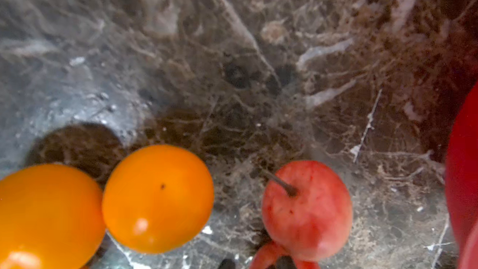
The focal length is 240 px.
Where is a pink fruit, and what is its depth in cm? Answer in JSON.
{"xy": [308, 219], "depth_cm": 8.7}
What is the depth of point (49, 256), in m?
0.067
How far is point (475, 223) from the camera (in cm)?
7.2
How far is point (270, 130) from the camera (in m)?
0.101
